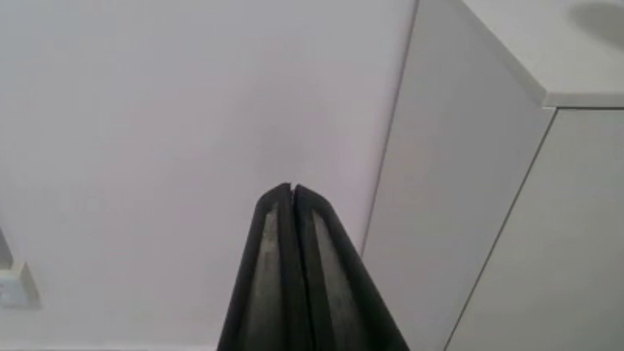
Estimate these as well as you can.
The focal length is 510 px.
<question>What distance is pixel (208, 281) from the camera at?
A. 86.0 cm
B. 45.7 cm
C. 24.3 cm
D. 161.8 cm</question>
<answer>A. 86.0 cm</answer>
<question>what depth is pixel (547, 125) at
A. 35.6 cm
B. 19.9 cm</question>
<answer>A. 35.6 cm</answer>
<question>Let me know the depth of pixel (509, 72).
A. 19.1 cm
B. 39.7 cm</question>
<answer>B. 39.7 cm</answer>
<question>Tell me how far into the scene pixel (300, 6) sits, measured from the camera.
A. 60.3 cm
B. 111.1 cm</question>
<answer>A. 60.3 cm</answer>
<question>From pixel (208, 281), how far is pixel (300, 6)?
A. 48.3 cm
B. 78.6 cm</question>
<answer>A. 48.3 cm</answer>
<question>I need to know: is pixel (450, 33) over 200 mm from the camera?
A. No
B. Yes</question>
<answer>B. Yes</answer>
